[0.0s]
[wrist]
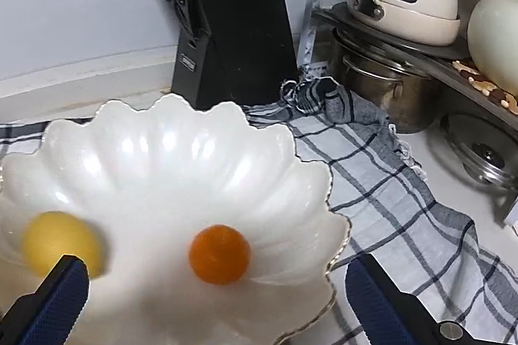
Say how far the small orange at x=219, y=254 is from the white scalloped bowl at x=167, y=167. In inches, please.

5.2 inches

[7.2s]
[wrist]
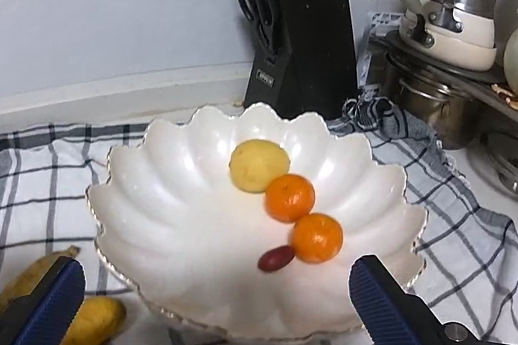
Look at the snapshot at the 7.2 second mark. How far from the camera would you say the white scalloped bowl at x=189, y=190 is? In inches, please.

14.4 inches

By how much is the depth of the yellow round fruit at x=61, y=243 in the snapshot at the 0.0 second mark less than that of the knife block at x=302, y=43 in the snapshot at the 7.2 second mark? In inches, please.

7.8 inches

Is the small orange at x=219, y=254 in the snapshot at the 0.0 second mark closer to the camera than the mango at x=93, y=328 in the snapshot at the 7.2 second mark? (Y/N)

N

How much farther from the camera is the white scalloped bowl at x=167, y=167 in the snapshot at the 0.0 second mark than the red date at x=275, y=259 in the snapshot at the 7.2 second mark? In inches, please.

2.9 inches

